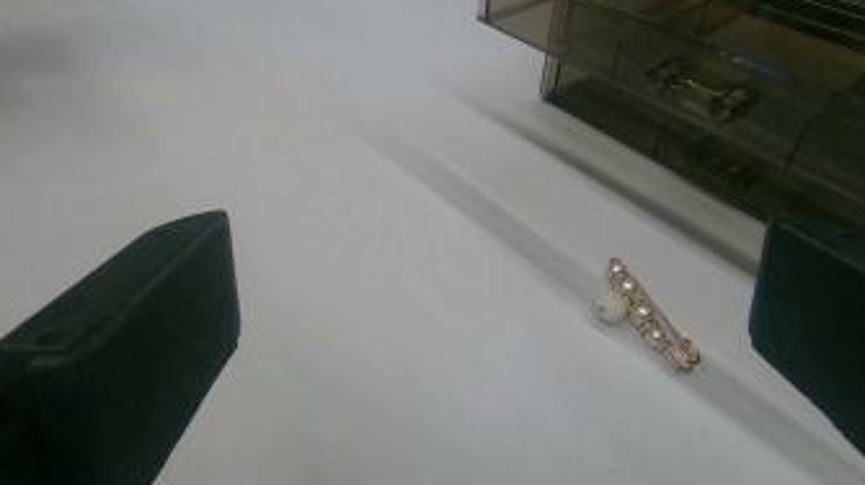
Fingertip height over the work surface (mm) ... 95
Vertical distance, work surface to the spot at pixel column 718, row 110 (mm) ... 81
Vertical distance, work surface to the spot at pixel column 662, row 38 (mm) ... 94
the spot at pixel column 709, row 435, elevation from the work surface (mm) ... 0
